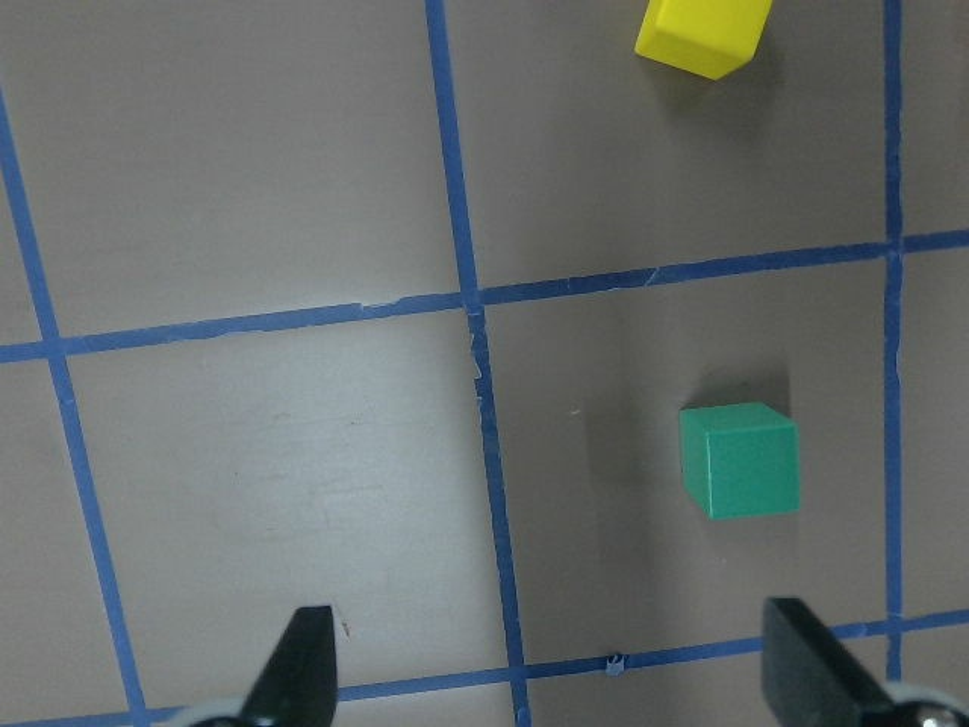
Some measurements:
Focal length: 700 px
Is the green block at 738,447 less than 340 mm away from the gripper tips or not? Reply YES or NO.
YES
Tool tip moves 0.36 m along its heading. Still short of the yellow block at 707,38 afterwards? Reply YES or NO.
NO
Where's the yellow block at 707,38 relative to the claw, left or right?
Right, as far as I can tell.
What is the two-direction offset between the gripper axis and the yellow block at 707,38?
You'd move 89 mm right and 191 mm up.
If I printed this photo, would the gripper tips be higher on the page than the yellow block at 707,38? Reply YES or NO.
NO.
